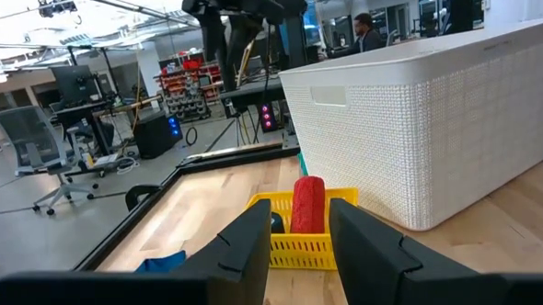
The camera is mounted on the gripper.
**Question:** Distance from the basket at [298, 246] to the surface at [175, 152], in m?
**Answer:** 4.360

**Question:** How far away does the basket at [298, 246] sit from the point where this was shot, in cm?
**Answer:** 34.2

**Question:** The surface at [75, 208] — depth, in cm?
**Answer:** 314.3

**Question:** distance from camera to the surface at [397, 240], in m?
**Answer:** 0.072

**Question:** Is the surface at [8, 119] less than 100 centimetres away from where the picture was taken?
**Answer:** No

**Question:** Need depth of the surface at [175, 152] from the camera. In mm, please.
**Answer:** 4448

